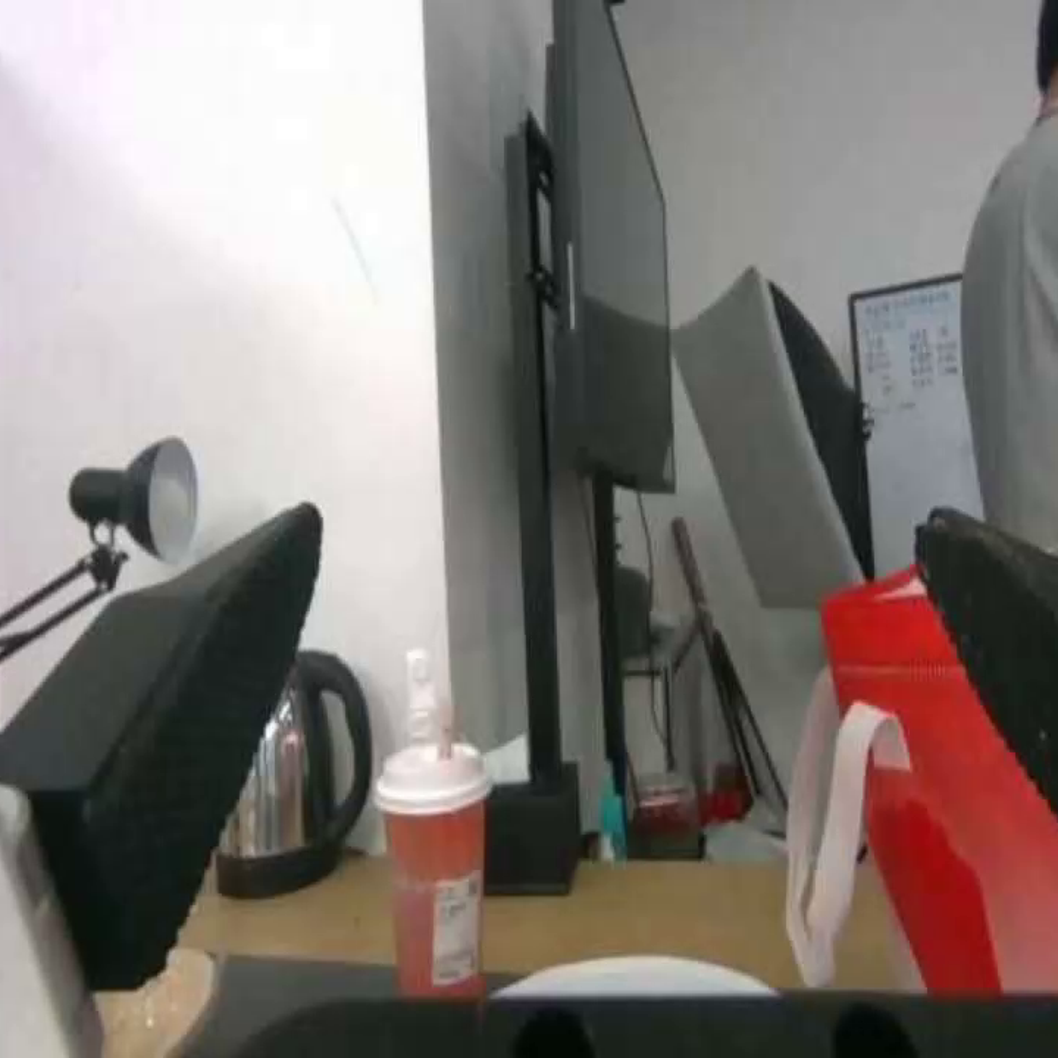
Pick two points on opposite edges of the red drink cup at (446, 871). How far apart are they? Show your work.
Real size ≈ 6.6 cm
Opposite edges: (393, 871), (482, 871)
Size in the image = 482 - 393 = 89 px
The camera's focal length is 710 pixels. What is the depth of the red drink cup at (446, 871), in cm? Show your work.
Distance from the camera = focal length × real size / size in the image = 710 × 6.6 / 89 = 52.7 cm
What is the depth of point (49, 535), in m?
1.167
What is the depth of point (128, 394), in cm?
112.5
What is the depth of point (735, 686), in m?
3.051
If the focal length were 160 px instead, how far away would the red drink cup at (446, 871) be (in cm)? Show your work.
Distance from the camera = focal length × real size / size in the image = 160 × 6.6 / 89 = 11.9 cm
